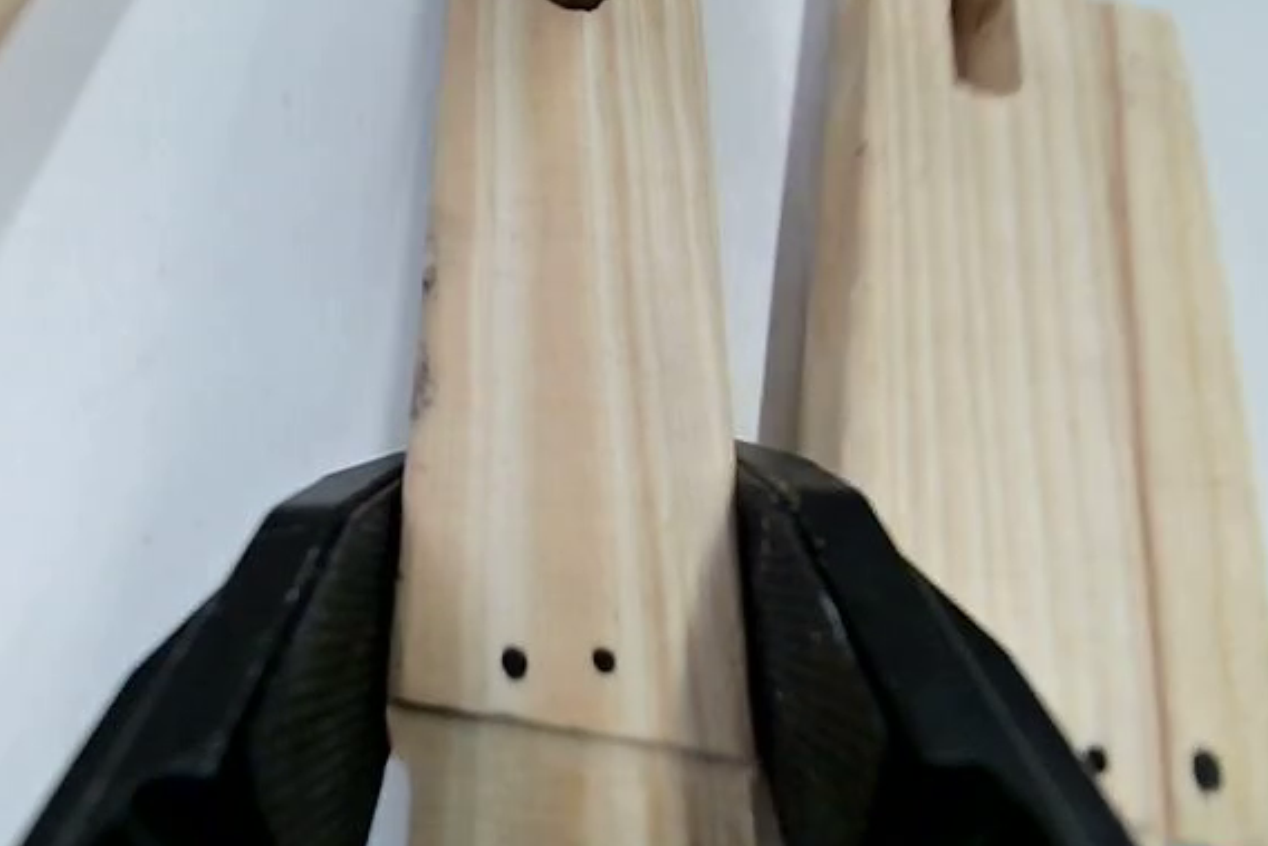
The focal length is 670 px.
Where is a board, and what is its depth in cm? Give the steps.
Position in the image: (965, 347)
Opposite edges: (806, 335), (1120, 309)
Apparent size = √((1120 − 806)² + (335 − 309)²) = 315 px
Actual size ≈ 5.0 cm
Distance = focal length × actual size / apparent size = 670 × 5.0 / 315 = 10.6 cm
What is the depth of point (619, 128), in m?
0.101
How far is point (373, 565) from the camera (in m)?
0.074
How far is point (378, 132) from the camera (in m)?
0.124
